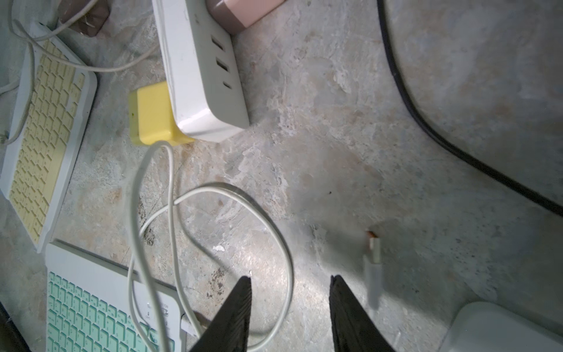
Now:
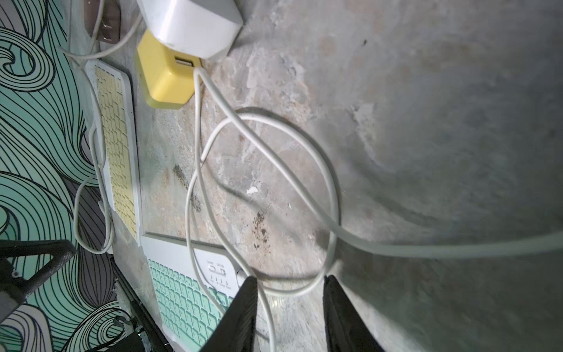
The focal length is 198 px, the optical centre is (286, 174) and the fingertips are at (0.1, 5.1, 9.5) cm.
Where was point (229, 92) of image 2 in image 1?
[220, 163]
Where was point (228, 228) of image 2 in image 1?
[182, 271]
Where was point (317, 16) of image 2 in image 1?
[305, 158]
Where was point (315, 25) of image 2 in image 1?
[302, 162]
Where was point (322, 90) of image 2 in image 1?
[297, 205]
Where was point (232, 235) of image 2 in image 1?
[185, 278]
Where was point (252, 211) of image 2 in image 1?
[214, 265]
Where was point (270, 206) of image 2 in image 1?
[233, 267]
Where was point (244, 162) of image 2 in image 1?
[218, 223]
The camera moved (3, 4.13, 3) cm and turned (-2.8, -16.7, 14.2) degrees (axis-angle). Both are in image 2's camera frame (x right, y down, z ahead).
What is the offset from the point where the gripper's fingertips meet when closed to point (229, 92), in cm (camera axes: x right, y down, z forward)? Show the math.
Match in image 1: (220, 163)
Lens distortion: small
Without the rotation = (220, 163) rotated by (2.8, 16.7, -14.2) degrees = (278, 163)
Shift in y = 163 - 92 = 71 px
Pixels from centre = 163 - 174 = -11 px
Depth = (focal length × move down - pixels from centre × move ahead) / shift = (198 × 4.13 - (-11) × 3) / 71 = (817.74 - (-33)) / 71 = 850.74 / 71 = 12.0 cm
Right of the camera ≈ -3.4 cm
Down from the camera ≈ -4.6 cm
From the fingertips = (right, down, depth) - fingertips = (-3.4, -4.6, 12.0) - (0.1, 5.1, 9.5) = (-3.5, -9.7, 2.5) cm
Between the fingers? no
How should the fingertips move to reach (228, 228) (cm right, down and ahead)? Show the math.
Match in image 1: (182, 271)
Lens distortion: small
Without the rotation = (182, 271) rotated by (2.8, 16.7, -14.2) degrees = (271, 265)
Shift in x = 271 - 228 = 43 px
Pixels from centre = 271 - 286 = -15 px
Depth = (focal length × move right - pixels from centre × move ahead) / shift = (198 × 3 - (-15) × 3) / 43 = (594 - (-45)) / 43 = 639 / 43 = 14.9 cm
Right of the camera ≈ -4.4 cm
Down from the camera ≈ 3.9 cm
From the fingertips = (right, down, depth) - fingertips = (-4.4, 3.9, 14.9) - (0.1, 5.1, 9.5) = (-4.5, -1.2, 5.4) cm
Between the fingers? no
